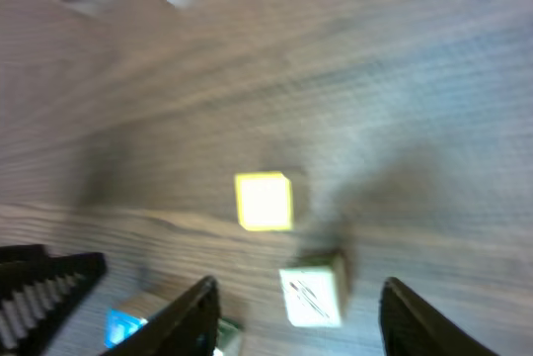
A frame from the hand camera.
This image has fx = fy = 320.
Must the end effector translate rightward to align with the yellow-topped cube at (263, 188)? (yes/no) no
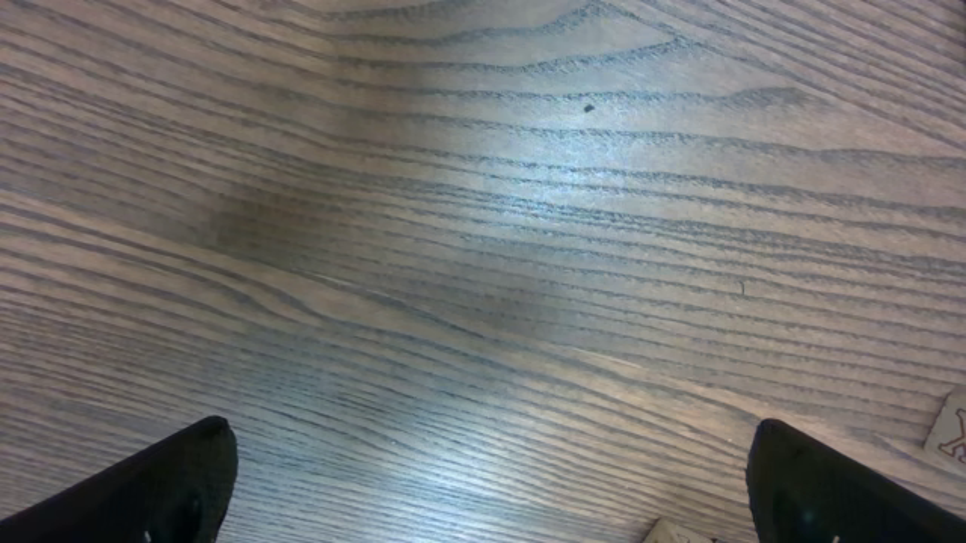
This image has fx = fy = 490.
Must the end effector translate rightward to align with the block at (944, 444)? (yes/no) yes
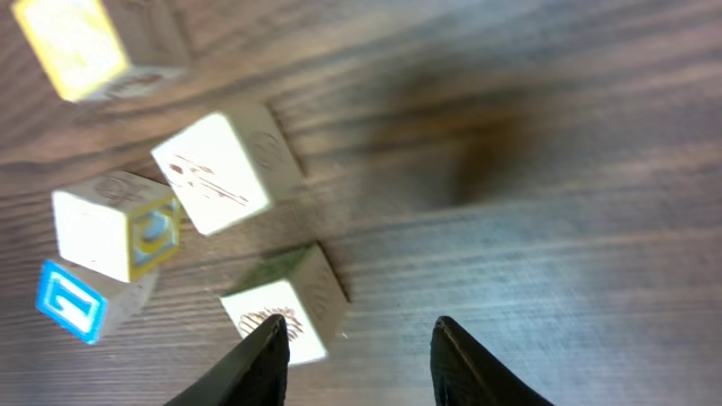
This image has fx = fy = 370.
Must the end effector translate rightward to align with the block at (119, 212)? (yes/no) no
